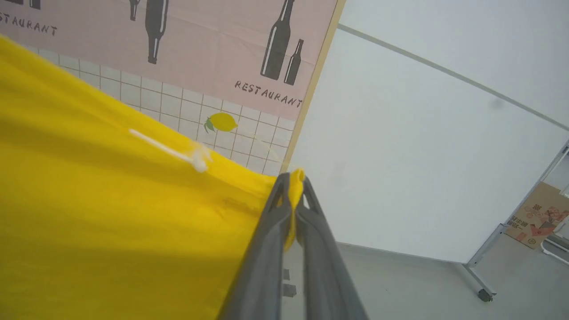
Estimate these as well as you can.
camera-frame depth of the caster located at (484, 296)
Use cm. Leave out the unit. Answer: 103.6
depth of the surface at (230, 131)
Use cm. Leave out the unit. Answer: 59.3
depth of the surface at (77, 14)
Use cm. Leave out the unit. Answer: 46.4
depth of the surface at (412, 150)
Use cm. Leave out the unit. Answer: 82.8
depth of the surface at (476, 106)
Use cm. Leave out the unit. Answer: 76.9
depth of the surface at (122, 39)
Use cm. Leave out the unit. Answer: 49.1
